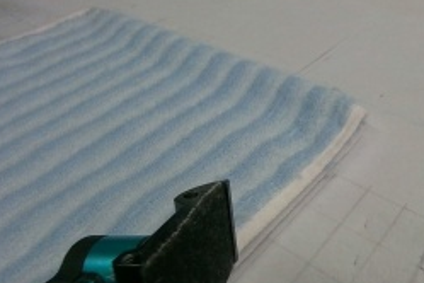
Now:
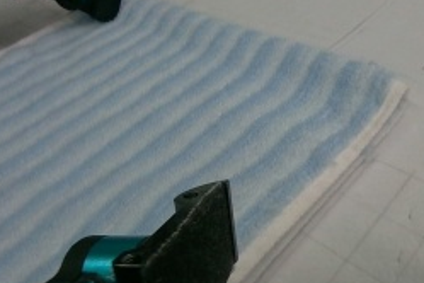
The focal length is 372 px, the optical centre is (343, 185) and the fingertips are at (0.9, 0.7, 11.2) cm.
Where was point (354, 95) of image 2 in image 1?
[319, 117]
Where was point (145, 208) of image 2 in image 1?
[118, 213]
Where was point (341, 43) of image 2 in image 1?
[307, 69]
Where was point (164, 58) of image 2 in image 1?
[136, 73]
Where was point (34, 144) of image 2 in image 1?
out of view
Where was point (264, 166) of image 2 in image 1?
[235, 177]
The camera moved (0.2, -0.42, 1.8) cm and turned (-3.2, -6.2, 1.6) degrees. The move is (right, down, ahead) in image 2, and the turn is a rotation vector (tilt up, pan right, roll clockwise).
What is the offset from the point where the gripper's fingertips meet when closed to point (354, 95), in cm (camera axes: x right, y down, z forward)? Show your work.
Same point in image 1: (319, 117)
Lens distortion: small
Without the rotation = (319, 117) rotated by (3.2, 6.2, -1.6) degrees = (357, 96)
Parallax in x = 357 − 354 = 3 px, too small to triangulate
Depth by eye ≈ 19.6 cm
Right of the camera = (x − centre x) × depth / focal length = (354 − 343) × 19.6 / 372 = 0.6 cm
Down from the camera = (y − centre y) × depth / focal length = (95 − 185) × 19.6 / 372 = -4.7 cm
From the fingertips = (right, down, depth) − fingertips = (0.6, -4.7, 19.6) − (0.9, 0.7, 11.2) = (-0.3, -5.4, 8.4) cm
If I closed now, would that point be between the fingertips? no
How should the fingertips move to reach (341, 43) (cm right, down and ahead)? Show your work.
Same point in image 1: (307, 69)
Lens distortion: small
Without the rotation = (307, 69) rotated by (3.2, 6.2, -1.6) degrees = (344, 47)
Parallax in y = 47 − 43 = 4 px, too small to triangulate
Depth by eye ≈ 23.0 cm
Right of the camera = (x − centre x) × depth / focal length = (341 − 343) × 23.0 / 372 = -0.1 cm
Down from the camera = (y − centre y) × depth / focal length = (43 − 185) × 23.0 / 372 = -8.8 cm
From the fingertips = (right, down, depth) − fingertips = (-0.1, -8.8, 23.0) − (0.9, 0.7, 11.2) = (-1.0, -9.5, 11.8) cm
If I closed now, would that point be between the fingertips? no
